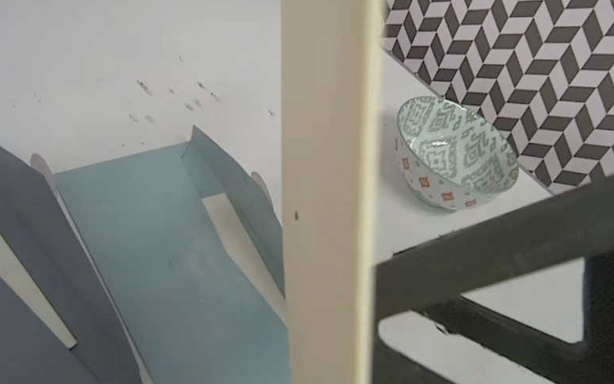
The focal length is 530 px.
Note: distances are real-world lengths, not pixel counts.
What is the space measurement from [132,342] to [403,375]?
258 millimetres

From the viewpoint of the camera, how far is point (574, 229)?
0.086m

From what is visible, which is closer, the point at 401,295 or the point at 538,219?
the point at 538,219

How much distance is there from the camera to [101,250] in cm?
35.9

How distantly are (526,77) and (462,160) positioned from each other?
0.184 meters

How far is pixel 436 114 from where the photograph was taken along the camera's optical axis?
1.654 feet

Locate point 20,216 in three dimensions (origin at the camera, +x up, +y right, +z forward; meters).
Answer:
(-0.016, -0.189, 0.349)

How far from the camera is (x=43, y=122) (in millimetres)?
419

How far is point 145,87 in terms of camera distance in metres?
0.485

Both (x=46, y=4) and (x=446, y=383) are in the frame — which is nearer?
(x=446, y=383)

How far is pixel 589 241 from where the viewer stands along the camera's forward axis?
8.4cm

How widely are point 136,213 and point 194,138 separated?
8.9 cm

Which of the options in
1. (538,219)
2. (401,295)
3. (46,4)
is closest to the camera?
(538,219)

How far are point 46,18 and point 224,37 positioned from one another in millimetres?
177

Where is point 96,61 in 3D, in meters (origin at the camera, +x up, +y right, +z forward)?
(0.112, -0.193, 0.489)

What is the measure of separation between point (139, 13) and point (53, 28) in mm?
93

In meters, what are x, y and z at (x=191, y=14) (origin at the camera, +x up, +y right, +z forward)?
(0.185, -0.127, 0.592)

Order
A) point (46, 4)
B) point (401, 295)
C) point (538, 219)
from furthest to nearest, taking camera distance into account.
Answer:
point (46, 4) > point (401, 295) > point (538, 219)

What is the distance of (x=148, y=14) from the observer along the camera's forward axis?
0.566 meters

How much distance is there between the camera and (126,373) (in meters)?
0.310

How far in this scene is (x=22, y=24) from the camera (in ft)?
1.601

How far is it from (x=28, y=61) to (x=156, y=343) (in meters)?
0.278
